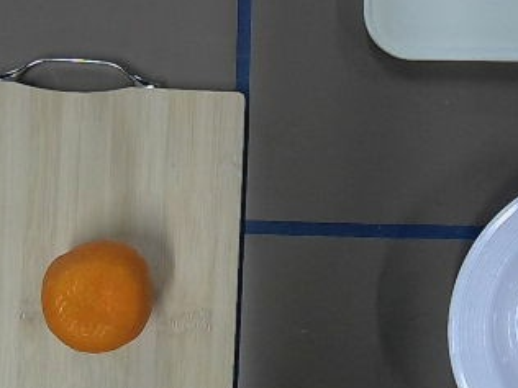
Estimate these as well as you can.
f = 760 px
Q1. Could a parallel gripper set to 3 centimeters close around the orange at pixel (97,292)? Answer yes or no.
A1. No.

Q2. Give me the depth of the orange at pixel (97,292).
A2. I'd estimate 46.9 centimeters.

